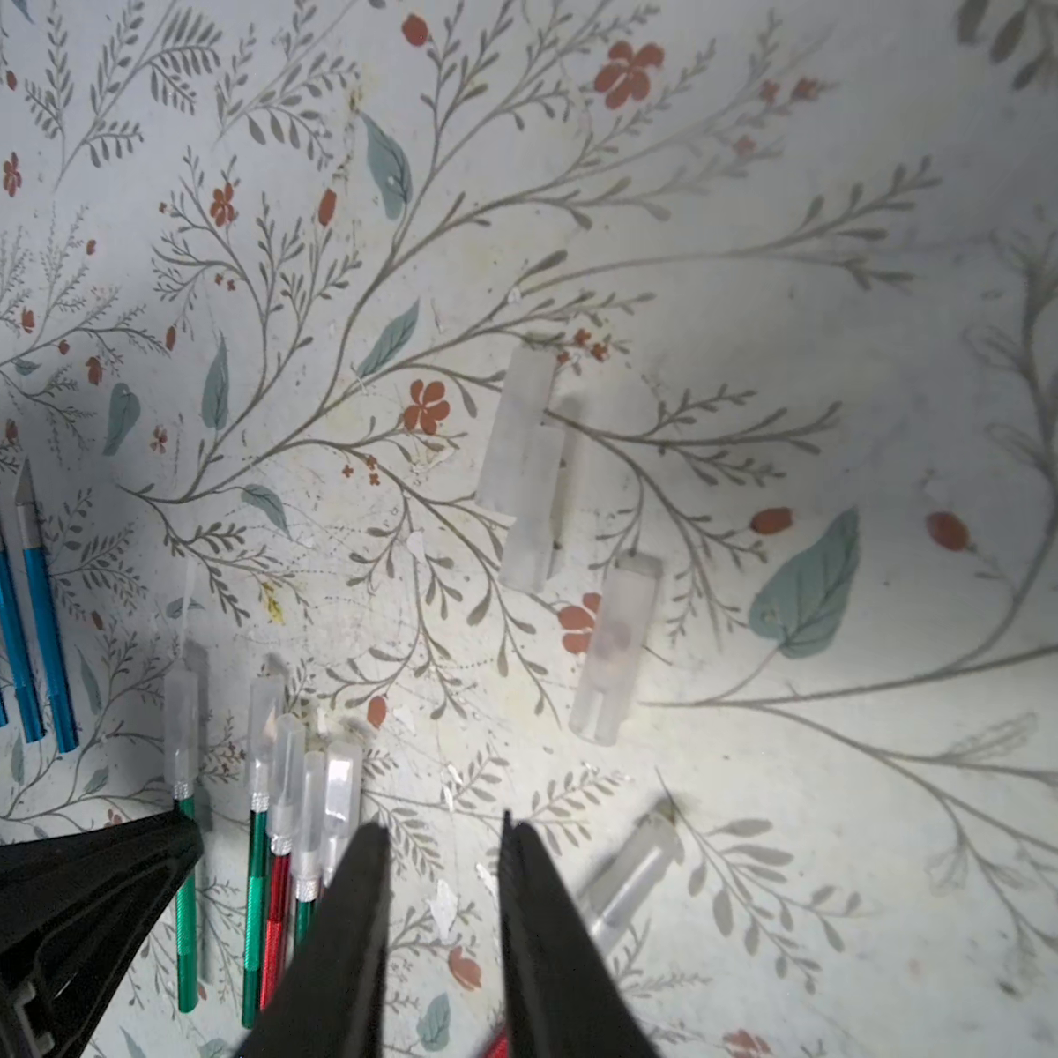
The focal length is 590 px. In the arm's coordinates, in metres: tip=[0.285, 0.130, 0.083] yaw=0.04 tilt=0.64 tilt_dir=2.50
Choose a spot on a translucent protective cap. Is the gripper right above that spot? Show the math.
Translucent protective cap: at (345, 751)
Spot straight below the gripper: (575, 720)
Error right in the image ~ -0.080 m
Error up in the image ~ -0.029 m
Image right, in the arm's axes = (cos(yaw), sin(yaw)) = (cos(0.04), sin(0.04)) = (0.999, 0.040)
Image up, in the arm's axes = (-sin(yaw), cos(yaw)) = (-0.040, 0.999)
Move = error right * image right + error up * image up = -0.080 * (0.999, 0.040) + (-0.029) * (-0.040, 0.999) = (-0.079, -0.032) m
Target = tip + move = (0.285, 0.130) + (-0.079, -0.032) = (0.206, 0.098) m
Length of the move = sqrt((-0.079)**2 + (-0.032)**2) = 0.085 m
Lined up (within 0.02 m)? 0.085 >= 0.02, so no
